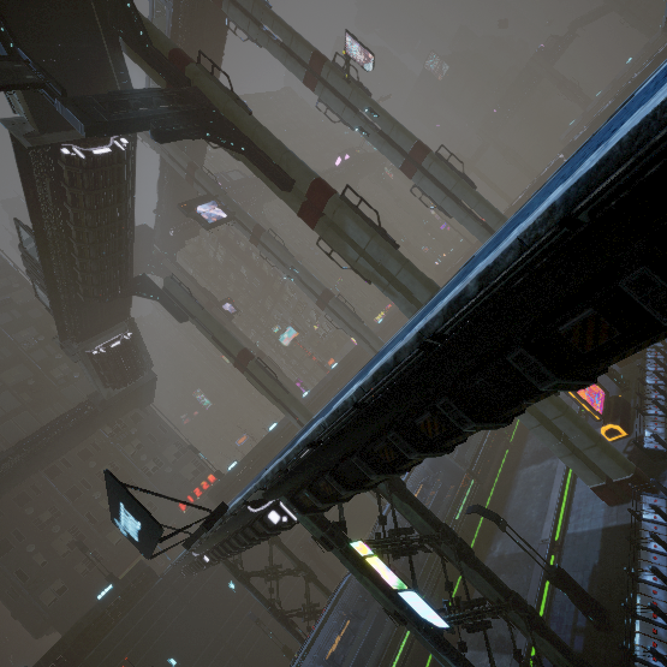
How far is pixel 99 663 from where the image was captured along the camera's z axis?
27.2 m

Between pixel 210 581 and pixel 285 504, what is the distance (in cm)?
2724

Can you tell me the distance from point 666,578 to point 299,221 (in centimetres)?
7208

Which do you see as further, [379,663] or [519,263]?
[379,663]

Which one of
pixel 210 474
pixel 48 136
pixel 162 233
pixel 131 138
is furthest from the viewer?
pixel 162 233

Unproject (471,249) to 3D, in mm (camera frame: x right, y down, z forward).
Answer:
(22318, -13603, 60412)

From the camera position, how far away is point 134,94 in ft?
51.5

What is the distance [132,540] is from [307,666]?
21.1 m

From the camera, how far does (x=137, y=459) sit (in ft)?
142

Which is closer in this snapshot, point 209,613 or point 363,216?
point 363,216

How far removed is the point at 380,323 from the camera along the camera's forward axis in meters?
56.2

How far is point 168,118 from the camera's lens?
16023 mm

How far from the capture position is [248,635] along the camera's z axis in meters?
30.9

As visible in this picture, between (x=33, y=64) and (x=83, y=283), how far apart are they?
46.0 feet

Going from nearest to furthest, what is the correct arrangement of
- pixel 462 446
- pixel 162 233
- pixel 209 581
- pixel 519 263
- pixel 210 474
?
pixel 519 263
pixel 462 446
pixel 209 581
pixel 210 474
pixel 162 233

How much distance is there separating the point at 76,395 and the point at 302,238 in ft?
145

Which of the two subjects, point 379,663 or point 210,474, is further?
point 210,474

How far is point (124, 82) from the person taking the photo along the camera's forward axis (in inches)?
773

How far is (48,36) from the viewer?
16688mm

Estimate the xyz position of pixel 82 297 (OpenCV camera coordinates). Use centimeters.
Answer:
(-1649, -244, 2624)

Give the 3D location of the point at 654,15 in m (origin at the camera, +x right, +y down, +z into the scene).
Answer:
(65.20, -64.71, 73.72)

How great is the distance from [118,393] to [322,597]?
2598cm

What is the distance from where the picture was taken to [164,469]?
43626mm
